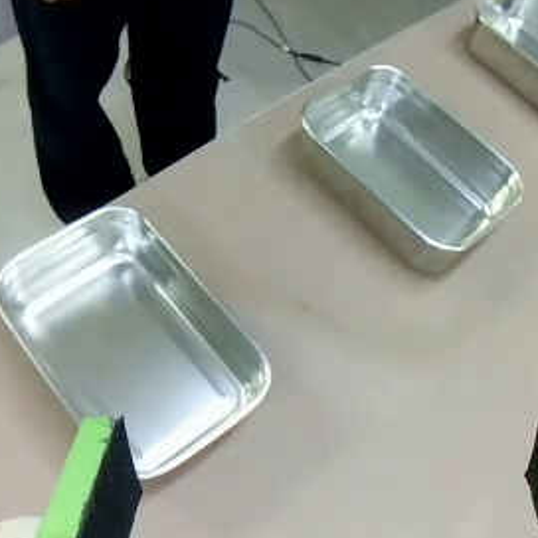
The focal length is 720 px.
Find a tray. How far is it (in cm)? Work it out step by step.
Pixel: (109, 315)
Opposite edges: (42, 241), (214, 438)
Apparent size = √((214 - 42)² + (438 - 241)²) = 262 px
Physical size ≈ 18.3 cm
Depth = focal length × physical size / apparent size = 720 × 18.3 / 262 = 50.3 cm
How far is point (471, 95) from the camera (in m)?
0.719
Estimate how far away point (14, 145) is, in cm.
170.5
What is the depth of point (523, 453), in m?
0.524
